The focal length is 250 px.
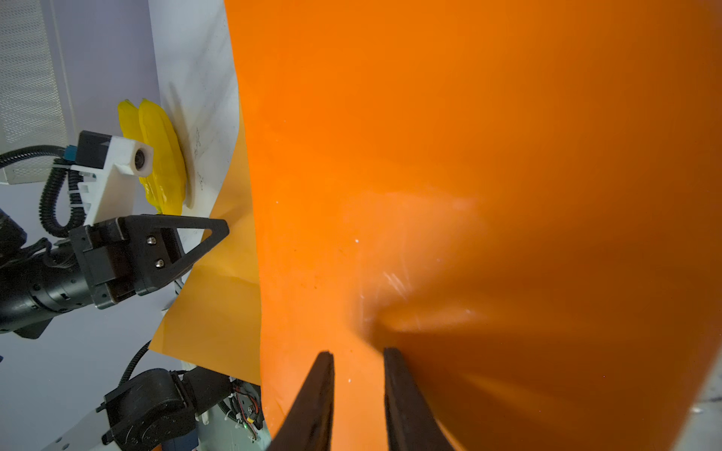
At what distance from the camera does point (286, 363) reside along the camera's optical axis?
0.14 metres

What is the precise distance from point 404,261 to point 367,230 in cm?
1.7

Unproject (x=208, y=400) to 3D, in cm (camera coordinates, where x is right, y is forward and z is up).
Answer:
(-21.4, 36.5, -24.5)

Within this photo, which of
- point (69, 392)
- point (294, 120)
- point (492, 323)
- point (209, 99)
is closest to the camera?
point (492, 323)

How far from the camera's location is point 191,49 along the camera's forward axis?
1.167ft

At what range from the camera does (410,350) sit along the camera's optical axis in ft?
0.30

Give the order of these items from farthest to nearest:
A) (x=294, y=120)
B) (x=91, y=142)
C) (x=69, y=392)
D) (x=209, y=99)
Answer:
(x=69, y=392)
(x=209, y=99)
(x=91, y=142)
(x=294, y=120)

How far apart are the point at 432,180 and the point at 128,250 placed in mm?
267

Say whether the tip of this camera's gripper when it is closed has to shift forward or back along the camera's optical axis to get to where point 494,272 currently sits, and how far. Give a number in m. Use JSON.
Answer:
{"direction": "back", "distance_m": 0.024}

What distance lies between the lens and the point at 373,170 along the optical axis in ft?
0.28

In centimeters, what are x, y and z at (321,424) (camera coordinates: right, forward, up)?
(-0.9, 6.9, -5.2)

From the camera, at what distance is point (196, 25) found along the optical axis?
0.33 m

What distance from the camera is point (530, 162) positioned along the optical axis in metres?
0.06

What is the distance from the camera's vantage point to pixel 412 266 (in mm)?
85

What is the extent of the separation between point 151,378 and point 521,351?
450mm

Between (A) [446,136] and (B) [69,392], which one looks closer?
(A) [446,136]

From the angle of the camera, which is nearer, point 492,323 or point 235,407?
point 492,323

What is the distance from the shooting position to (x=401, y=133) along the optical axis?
7.5 cm

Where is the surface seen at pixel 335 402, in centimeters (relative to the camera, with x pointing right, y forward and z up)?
(-1.0, 11.9, -8.1)

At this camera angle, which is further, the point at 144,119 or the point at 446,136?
the point at 144,119

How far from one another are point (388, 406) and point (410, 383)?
0.02 metres

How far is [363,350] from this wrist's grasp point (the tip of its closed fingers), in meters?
0.01

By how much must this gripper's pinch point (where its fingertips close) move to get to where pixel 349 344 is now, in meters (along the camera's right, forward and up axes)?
(-0.002, 0.016, -0.001)

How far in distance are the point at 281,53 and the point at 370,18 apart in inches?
1.82

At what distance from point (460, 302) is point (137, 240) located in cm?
26.5

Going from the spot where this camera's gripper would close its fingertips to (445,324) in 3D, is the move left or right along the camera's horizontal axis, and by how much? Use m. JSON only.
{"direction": "right", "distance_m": 0.030}

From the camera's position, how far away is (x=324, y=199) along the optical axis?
0.338 feet
